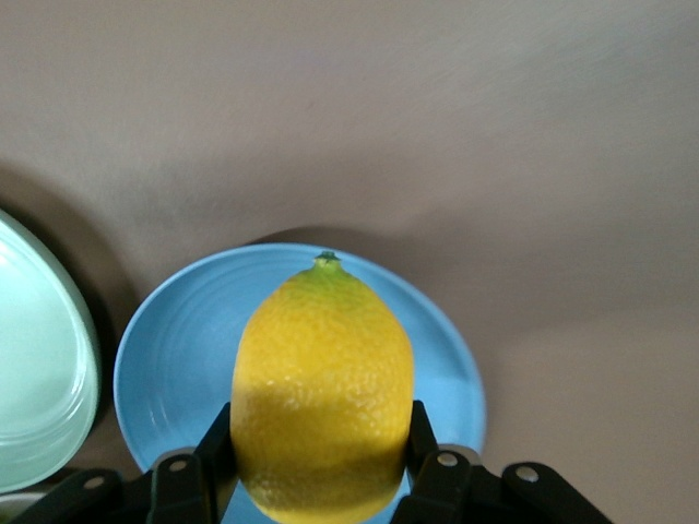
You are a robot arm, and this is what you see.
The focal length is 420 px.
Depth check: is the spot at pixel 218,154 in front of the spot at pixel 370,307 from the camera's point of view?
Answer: No.
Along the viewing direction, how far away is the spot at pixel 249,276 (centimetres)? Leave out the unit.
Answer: 21.1
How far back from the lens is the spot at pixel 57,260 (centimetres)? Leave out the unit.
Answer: 22.7
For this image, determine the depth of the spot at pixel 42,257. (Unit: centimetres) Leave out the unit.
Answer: 21.8
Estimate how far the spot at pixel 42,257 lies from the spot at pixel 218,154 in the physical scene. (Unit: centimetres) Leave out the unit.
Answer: 11.0
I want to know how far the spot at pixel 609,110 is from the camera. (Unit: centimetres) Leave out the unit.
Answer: 18.4
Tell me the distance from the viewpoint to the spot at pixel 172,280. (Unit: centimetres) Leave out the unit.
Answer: 20.4
